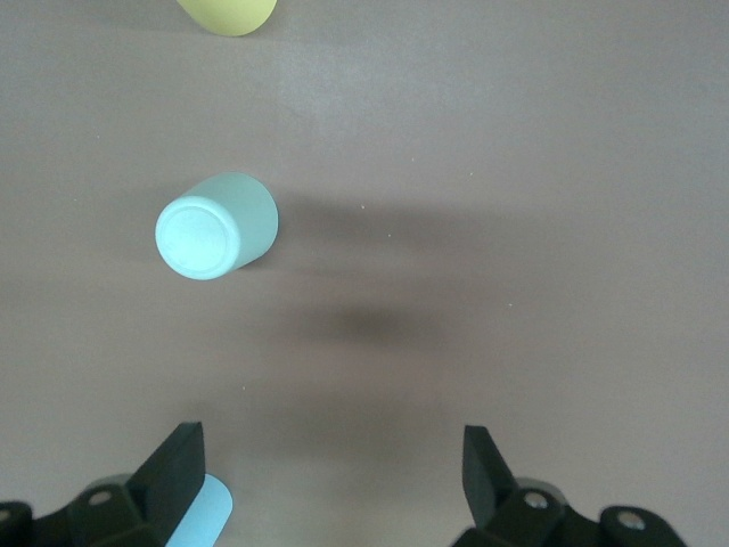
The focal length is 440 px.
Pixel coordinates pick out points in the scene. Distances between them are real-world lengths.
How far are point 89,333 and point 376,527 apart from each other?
13.47 inches

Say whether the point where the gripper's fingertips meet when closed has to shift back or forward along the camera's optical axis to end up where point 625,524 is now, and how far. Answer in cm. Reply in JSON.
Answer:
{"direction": "back", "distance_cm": 6.9}

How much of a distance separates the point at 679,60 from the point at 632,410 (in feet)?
0.995

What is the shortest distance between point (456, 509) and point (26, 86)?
537 mm

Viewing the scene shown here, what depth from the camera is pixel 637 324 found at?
39.0cm

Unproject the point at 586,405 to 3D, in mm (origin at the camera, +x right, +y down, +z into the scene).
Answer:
(207, 123, 414)

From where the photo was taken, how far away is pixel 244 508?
1.488 feet

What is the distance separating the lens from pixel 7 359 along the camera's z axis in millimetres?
405

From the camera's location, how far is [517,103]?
337 mm

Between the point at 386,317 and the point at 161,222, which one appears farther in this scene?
the point at 386,317

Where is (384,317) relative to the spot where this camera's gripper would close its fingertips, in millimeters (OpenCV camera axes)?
(26, -23, 226)

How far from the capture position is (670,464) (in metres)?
0.433

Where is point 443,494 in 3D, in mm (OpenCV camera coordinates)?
(78, 222, 446)

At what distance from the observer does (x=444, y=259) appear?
0.373 metres

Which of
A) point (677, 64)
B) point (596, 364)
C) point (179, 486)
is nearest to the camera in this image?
point (179, 486)

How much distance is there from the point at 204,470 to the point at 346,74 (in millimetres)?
286

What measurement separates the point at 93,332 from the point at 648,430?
53.0 cm

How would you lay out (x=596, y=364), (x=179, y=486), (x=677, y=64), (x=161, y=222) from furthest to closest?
1. (x=596, y=364)
2. (x=677, y=64)
3. (x=161, y=222)
4. (x=179, y=486)

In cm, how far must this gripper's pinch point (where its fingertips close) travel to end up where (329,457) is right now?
29.7

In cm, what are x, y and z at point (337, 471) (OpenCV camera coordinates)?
(-3.0, 19.6, 43.8)

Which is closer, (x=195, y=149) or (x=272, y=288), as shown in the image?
(x=195, y=149)

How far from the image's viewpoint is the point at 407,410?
0.417 m

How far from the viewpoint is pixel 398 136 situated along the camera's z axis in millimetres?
345

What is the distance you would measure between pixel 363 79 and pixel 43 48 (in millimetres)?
241

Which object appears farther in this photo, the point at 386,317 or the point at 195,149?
the point at 386,317

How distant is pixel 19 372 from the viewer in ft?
1.341

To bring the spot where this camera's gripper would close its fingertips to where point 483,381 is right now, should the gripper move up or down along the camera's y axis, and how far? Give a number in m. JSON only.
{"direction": "down", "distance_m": 0.038}
